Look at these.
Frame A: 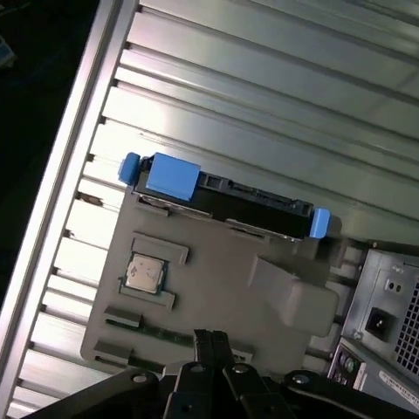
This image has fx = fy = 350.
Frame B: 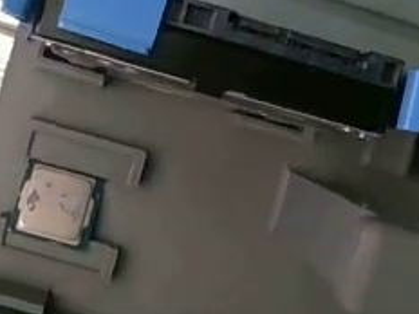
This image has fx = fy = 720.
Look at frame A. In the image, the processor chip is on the left.
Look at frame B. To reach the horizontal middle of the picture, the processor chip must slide right.
